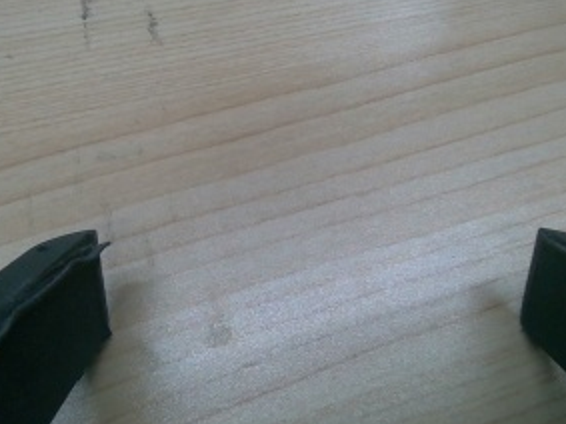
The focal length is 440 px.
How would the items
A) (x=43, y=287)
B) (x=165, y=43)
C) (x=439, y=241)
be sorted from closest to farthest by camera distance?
(x=43, y=287) < (x=439, y=241) < (x=165, y=43)

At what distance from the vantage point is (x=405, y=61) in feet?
0.45

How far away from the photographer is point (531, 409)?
0.09 meters

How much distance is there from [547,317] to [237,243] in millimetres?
67

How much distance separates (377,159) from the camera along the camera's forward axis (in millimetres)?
119

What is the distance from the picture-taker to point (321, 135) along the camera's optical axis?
0.402 ft

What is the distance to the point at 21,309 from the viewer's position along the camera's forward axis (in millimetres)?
60

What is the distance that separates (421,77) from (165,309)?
0.10 m

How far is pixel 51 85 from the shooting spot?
5.06 inches

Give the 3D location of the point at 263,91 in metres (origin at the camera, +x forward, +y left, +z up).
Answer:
(0.129, 0.006, 0.036)

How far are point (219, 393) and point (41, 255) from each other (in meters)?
0.05

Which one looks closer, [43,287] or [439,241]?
[43,287]

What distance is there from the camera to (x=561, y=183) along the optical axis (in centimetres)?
11.9

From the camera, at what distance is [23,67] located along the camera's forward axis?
0.13 metres

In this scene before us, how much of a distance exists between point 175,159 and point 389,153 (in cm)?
5.8

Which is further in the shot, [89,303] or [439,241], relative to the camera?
[439,241]

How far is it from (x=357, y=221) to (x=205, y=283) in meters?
0.04

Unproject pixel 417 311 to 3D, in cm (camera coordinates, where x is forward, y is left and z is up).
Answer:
(10.1, -3.1, -2.3)

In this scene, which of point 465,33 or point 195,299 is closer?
point 195,299

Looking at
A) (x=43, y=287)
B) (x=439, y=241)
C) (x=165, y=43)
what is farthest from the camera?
(x=165, y=43)

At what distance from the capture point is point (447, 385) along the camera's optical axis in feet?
0.31

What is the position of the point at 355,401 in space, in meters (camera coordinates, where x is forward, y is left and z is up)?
(0.092, -0.015, -0.040)

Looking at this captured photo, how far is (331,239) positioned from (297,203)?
13 mm
